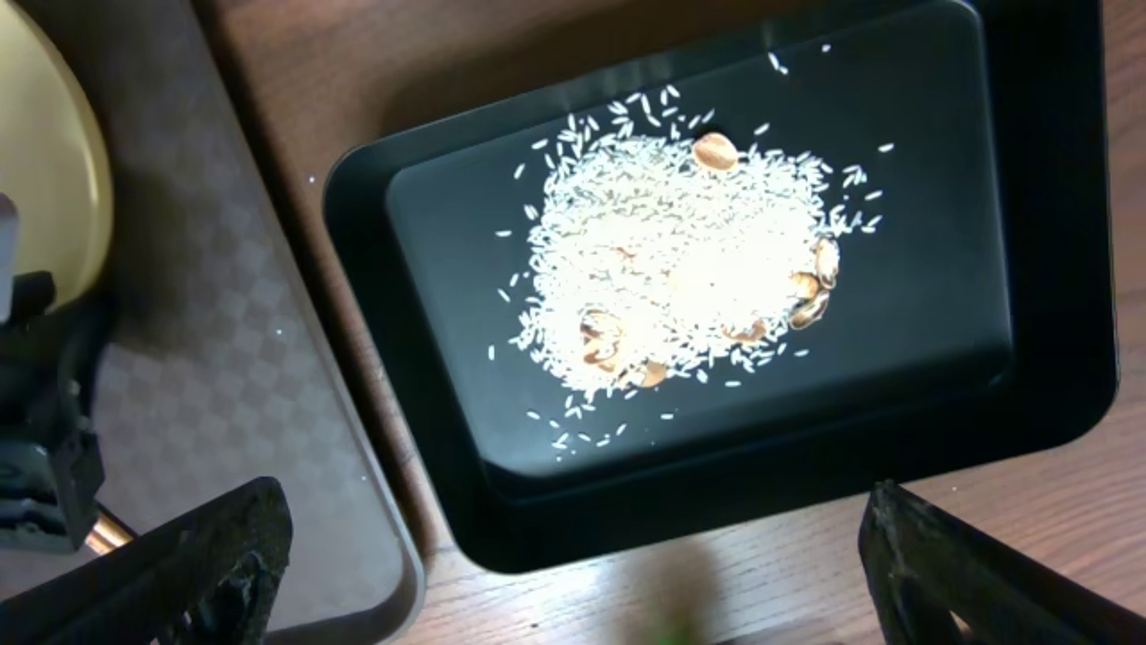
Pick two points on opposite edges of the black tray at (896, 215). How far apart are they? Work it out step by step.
Real size ≈ 27.1 cm
Opposite edges: (382, 358), (1107, 183)
Size in the image = √((1107 − 382)² + (358 − 183)²) = 746 px
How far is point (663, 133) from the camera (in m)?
0.23
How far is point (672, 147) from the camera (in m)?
0.23
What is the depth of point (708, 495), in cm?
25.6
